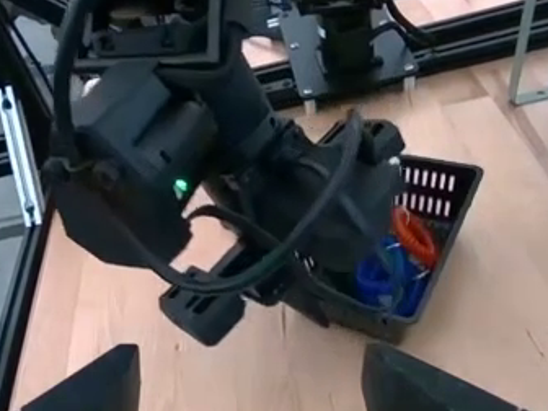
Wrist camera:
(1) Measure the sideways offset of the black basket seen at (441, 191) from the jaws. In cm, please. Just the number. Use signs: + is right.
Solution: 17.3
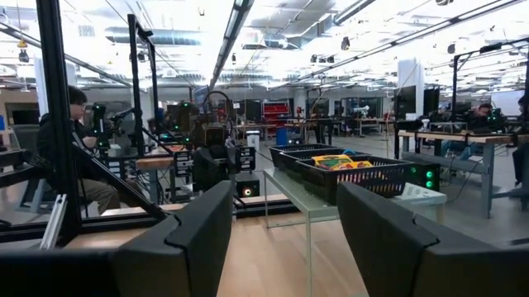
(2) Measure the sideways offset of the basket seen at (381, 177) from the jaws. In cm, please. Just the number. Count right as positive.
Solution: 16.4
